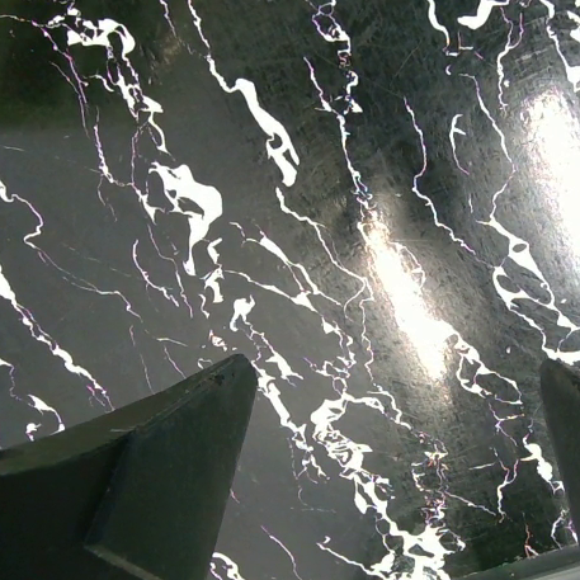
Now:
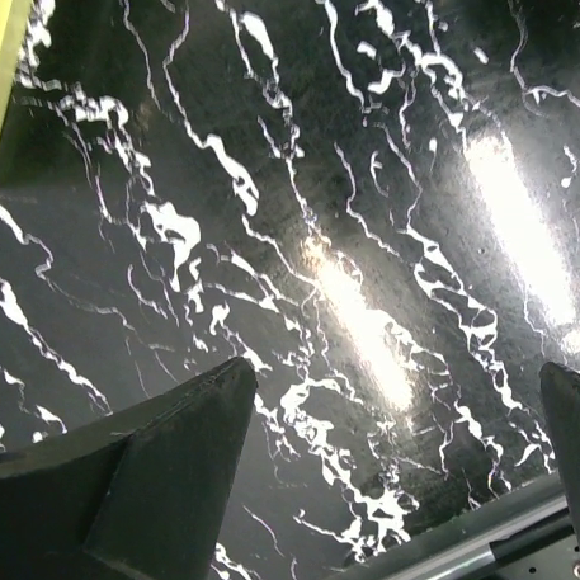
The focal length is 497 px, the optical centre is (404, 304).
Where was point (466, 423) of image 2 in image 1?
[534, 462]
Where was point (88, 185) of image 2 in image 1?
[83, 133]
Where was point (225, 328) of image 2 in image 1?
[248, 324]
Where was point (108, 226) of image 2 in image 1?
[109, 187]
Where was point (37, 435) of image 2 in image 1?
[31, 427]
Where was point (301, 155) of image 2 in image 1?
[358, 110]
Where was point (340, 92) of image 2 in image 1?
[419, 24]
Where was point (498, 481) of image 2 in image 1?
[563, 530]
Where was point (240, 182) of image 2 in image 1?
[276, 142]
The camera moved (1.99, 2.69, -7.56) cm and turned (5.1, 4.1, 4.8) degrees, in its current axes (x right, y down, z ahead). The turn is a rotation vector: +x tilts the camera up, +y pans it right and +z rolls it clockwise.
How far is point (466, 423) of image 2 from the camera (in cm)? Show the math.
In image 1: (534, 462)
Lens distortion: small
Without the rotation = (534, 462) rotated by (-5.1, -4.1, -4.8) degrees = (515, 499)
Shift in y = 499 - 423 = 76 px
Pixels from centre = 499 - 304 = 195 px
Depth = (focal length * move down - pixels from centre * move ahead) / shift = (497 * 2.69 - 195 * (-7.56)) / 76 = (1336.93 - (-1474.2)) / 76 = 2811.13 / 76 = 37.0 cm
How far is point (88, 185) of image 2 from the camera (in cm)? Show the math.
In image 1: (83, 133)
Lens distortion: small
Without the rotation = (83, 133) rotated by (-5.1, -4.1, -4.8) degrees = (27, 203)
Shift in x = 27 - 88 = -61 px
Pixels from centre = 27 - 404 = -377 px
Depth = (focal length * move right - pixels from centre * move ahead) / shift = (497 * 1.99 - (-377) * (-7.56)) / (-61) = (989.03 - 2850.12) / (-61) = -1861.09 / (-61) = 30.5 cm
